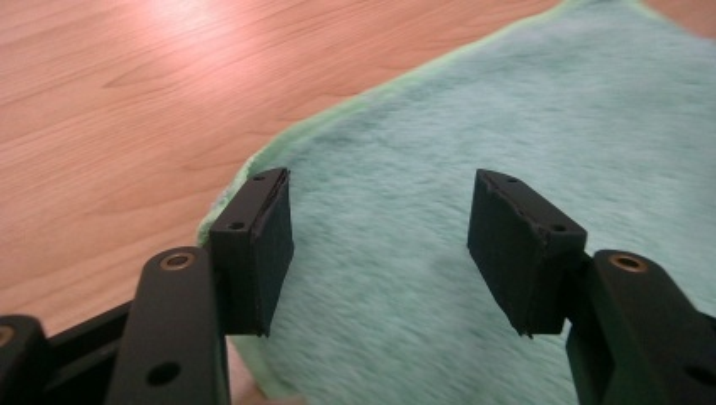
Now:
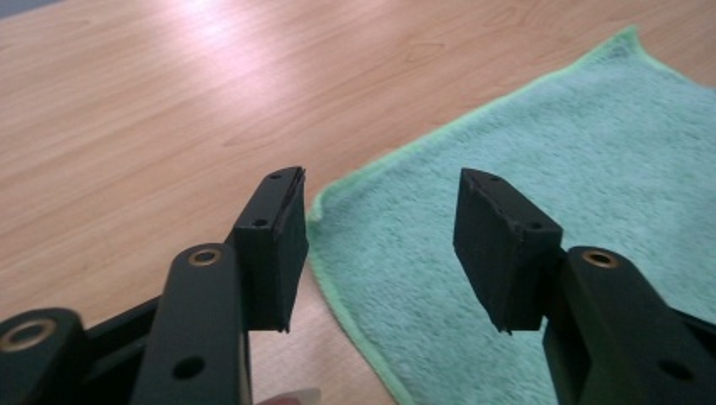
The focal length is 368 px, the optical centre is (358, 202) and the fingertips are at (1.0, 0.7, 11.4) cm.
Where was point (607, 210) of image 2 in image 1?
[593, 189]
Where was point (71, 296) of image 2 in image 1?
out of view
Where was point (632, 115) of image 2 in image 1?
[620, 72]
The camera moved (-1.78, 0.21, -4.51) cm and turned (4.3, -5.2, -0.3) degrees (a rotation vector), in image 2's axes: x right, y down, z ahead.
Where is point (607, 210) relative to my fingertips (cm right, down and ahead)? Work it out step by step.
In image 1: (593, 189)
Lens distortion: small
Corrected for the turn = (593, 189) rotated by (-4.3, 5.2, 0.3) degrees = (643, 218)
Parallax in x = 643 − 607 = 36 px
Pixels from centre = 643 − 358 = 285 px
Depth = (focal length × move right − pixels from centre × move ahead) ÷ parallax = (368 × (-1.78) − 285 × (-4.51)) ÷ 36 = (-655.04 − (-1285.35)) ÷ 36 = 630.31 ÷ 36 = 17.5 cm
Right of the camera = (x − centre x) × depth ÷ focal length = (607 − 358) × 17.5 ÷ 368 = 11.8 cm
Down from the camera = (y − centre y) × depth ÷ focal length = (210 − 202) × 17.5 ÷ 368 = 0.4 cm
Offset = (right, down, depth) − fingertips = (11.8, 0.4, 17.5) − (1.0, 0.7, 11.4) = (10.8, -0.3, 6.1) cm
Between the fingers? no
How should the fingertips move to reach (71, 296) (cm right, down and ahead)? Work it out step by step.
In image 1: out of view, so can't triangulate
Depth ≈ 15.4 cm
Right of the camera = (x − centre x) × depth ÷ focal length = (71 − 358) × 15.4 ÷ 368 = -12.0 cm
Down from the camera = (y − centre y) × depth ÷ focal length = (296 − 202) × 15.4 ÷ 368 = 3.9 cm
Offset = (right, down, depth) − fingertips = (-12.0, 3.9, 15.4) − (1.0, 0.7, 11.4) = (-13.0, 3.2, 4.0) cm
Between the fingers? no
